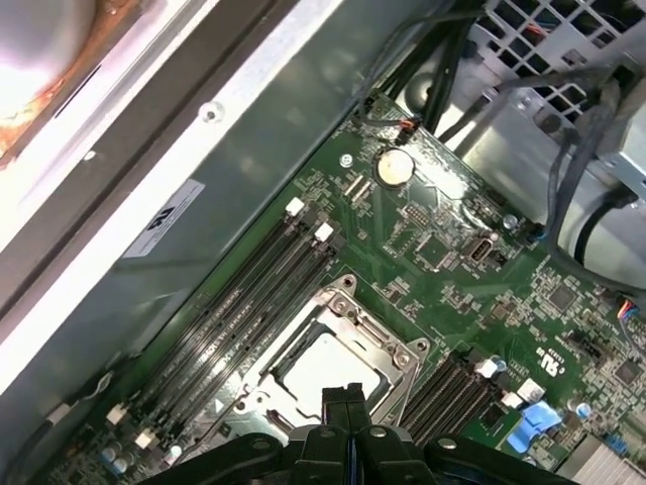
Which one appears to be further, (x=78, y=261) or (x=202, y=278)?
(x=202, y=278)

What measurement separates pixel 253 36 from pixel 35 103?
0.785ft

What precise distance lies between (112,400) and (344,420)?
0.17 metres

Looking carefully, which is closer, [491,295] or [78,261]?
[78,261]

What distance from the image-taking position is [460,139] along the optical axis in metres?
0.25

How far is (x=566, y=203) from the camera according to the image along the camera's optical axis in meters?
0.18

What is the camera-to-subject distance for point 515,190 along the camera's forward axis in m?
0.24

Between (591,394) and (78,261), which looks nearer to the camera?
(78,261)

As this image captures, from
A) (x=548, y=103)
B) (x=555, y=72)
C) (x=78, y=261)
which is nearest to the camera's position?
(x=78, y=261)

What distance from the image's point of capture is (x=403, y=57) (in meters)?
0.25

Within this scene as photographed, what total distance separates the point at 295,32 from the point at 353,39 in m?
0.08

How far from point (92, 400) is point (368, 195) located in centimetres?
19.2

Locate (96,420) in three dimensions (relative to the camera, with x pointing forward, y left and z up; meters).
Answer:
(0.229, 0.130, -0.100)

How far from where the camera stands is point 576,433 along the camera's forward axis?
0.755 feet

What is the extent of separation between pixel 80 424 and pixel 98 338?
11.4cm

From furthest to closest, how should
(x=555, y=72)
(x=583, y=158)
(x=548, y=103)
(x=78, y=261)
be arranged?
(x=548, y=103)
(x=555, y=72)
(x=583, y=158)
(x=78, y=261)

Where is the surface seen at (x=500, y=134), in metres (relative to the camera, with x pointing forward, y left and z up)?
(0.245, -0.110, 0.069)

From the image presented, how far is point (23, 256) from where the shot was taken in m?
0.08

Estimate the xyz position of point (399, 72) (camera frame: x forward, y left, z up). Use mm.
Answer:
(245, -48, 107)

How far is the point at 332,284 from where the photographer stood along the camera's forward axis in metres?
0.23

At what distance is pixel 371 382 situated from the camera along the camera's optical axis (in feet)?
0.73

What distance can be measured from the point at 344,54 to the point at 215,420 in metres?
0.20

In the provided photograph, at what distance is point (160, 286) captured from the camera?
6.71 inches
